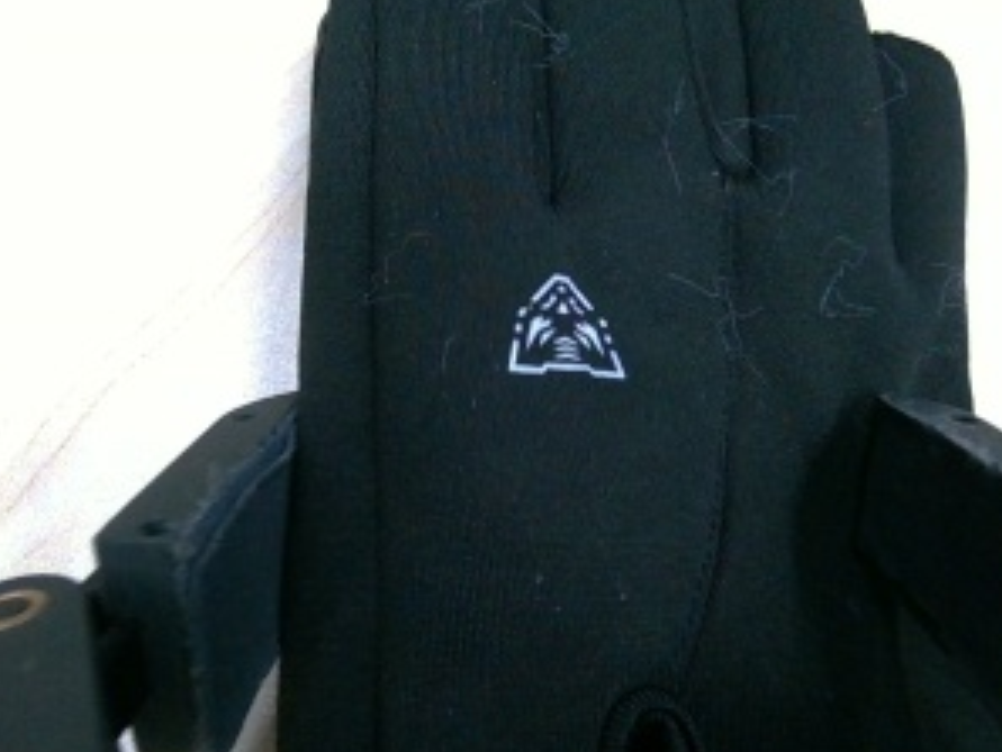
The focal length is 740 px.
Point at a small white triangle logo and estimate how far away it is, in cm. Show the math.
Location: (565, 328)
Edge pixels: (516, 322), (610, 328)
Span in pixels = sqrt((610 - 516)^2 + (328 - 322)^2) = 94 px
Real span: about 1.2 cm
Distance = focal length * real span / span in pixels = 740 * 1.2 / 94 = 9.4 cm
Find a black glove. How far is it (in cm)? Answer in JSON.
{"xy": [605, 241], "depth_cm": 9.5}
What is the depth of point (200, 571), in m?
0.066
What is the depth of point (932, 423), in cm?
8.3
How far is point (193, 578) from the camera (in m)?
0.065
